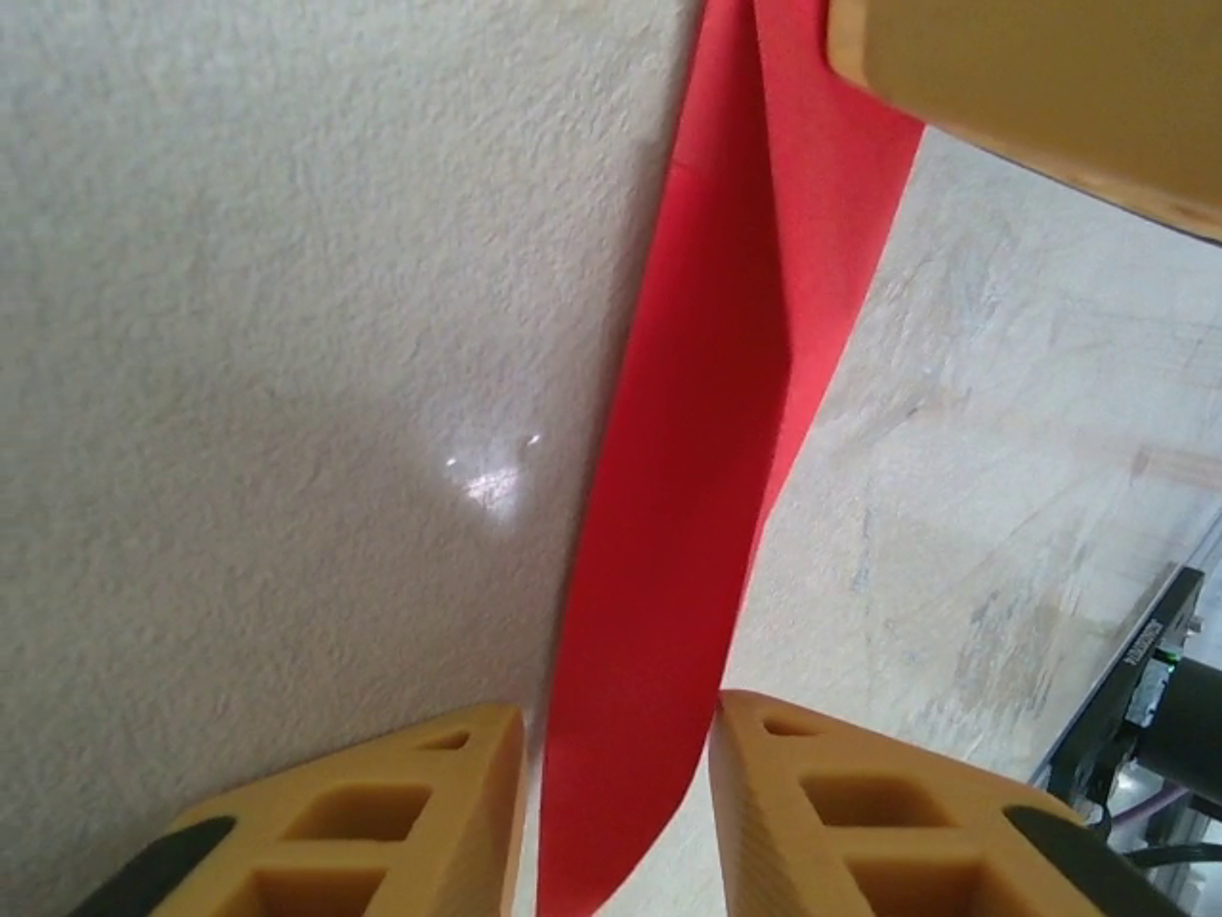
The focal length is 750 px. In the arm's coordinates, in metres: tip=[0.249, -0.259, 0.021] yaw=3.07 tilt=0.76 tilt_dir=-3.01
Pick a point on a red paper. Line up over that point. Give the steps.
Red paper: at (791, 163)
Spot straight below the gripper: (609, 725)
Offset right in the picture ≈ 0.026 m
Offset up in the picture ≈ 0.067 m
Picture right, in the arm's axes = (cos(yaw), sin(yaw)) = (cos(3.07), sin(3.07)) = (-0.997, 0.072)
Picture up, in the arm's axes = (-sin(yaw), cos(yaw)) = (-0.072, -0.997)
Move = offset right * picture right + offset up * picture up = 0.026 * (-0.997, 0.072) + 0.067 * (-0.072, -0.997) = (-0.031, -0.065) m
Target = tip + move = (0.249, -0.259) + (-0.031, -0.065) = (0.218, -0.324) m
Distance to move = sqrt((-0.031)^2 + (-0.065)^2) = 0.072 m
Lined up to begin with (within 0.02 m)? 0.072 >= 0.02, so no
